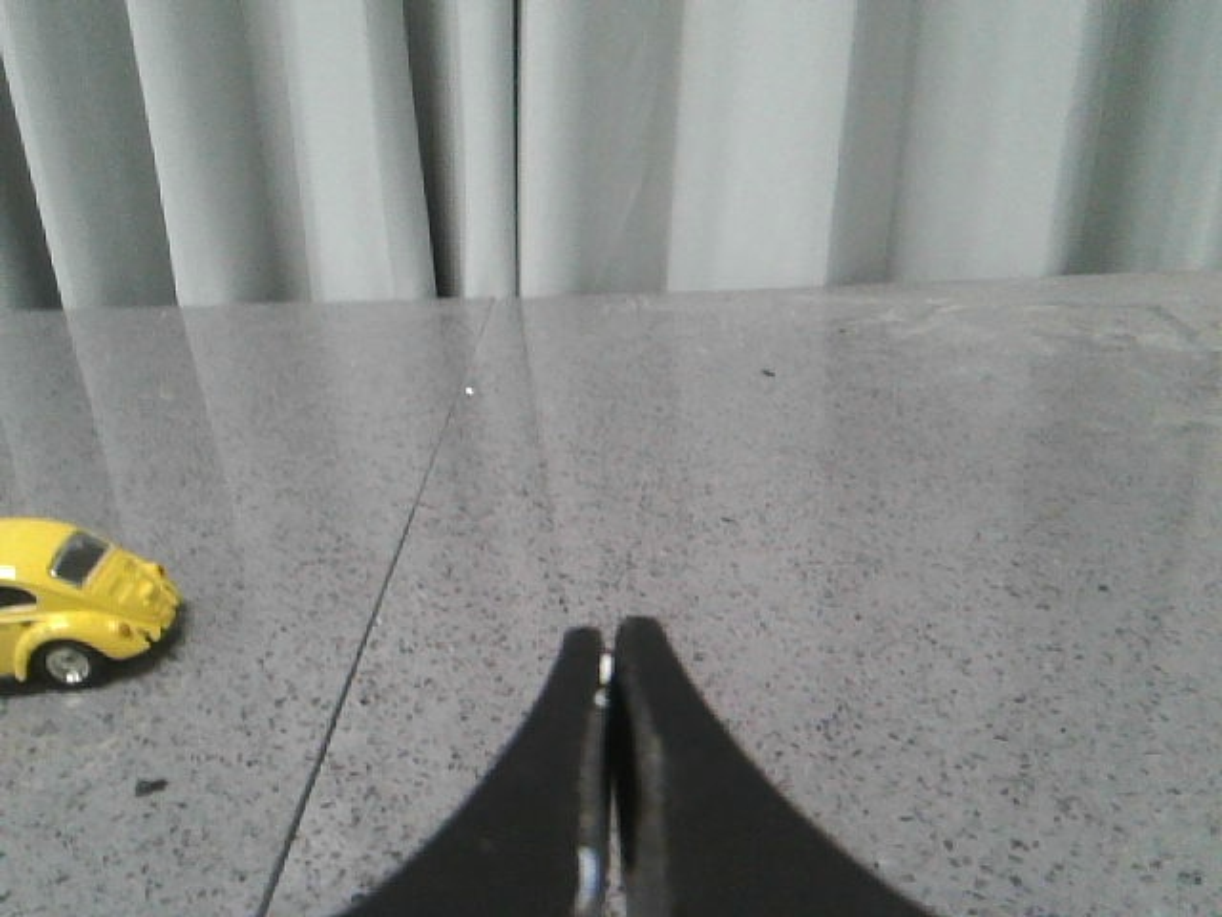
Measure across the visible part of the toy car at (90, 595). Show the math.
Actual span ≈ 4.5 cm
Edge pixels: (90, 533), (90, 682)
Apparent span = 682 − 533 = 149 px
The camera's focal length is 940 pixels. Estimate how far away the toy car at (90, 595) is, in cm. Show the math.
Distance = focal length × actual span / apparent span = 940 × 4.5 / 149 = 28.4 cm
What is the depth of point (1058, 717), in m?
0.253
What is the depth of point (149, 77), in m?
0.628
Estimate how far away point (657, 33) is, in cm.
64.7
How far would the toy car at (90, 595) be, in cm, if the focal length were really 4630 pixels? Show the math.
Distance = focal length × actual span / apparent span = 4630 × 4.5 / 149 = 139.8 cm
